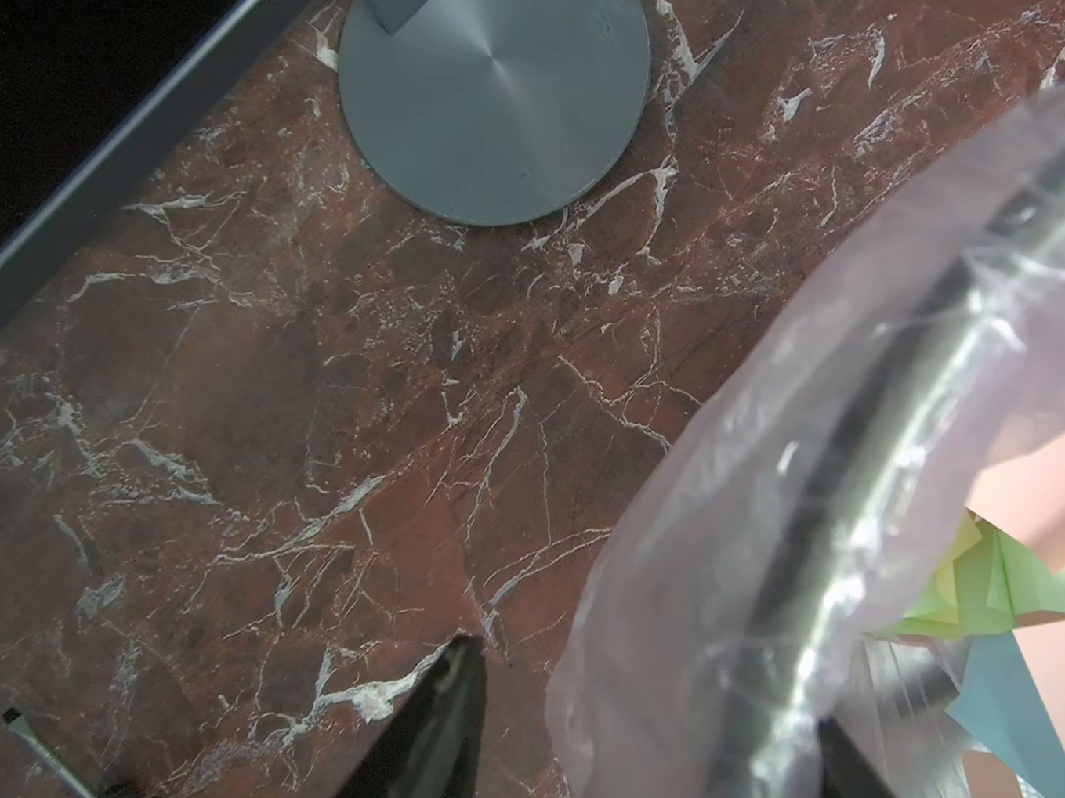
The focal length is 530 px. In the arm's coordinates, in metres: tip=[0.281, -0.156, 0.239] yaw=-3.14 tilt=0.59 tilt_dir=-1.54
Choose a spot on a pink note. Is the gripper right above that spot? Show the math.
Pink note: pixel (1056, 495)
Going straight down, the gripper lands at: (616, 494)
Gap right in the image ≈ 0.161 m
Gap up in the image ≈ 0.015 m
Image right, in the arm's axes = (cos(yaw), sin(yaw)) = (cos(-3.14), sin(-3.14)) = (-1.000, -0.002)
Image up, in the arm's axes = (-sin(yaw), cos(yaw)) = (0.002, -1.000)
Move = gap right · image right + gap up · image up = 0.161 · (-1.000, -0.002) + 0.015 · (0.002, -1.000) = (-0.161, -0.015) m
New position = tip + move = (0.281, -0.156) + (-0.161, -0.015) = (0.120, -0.171) m
Length of the move = √((-0.161)² + (-0.015)²) = 0.162 m
Lined up (within 0.02 m)? 0.162 ≥ 0.02, so no
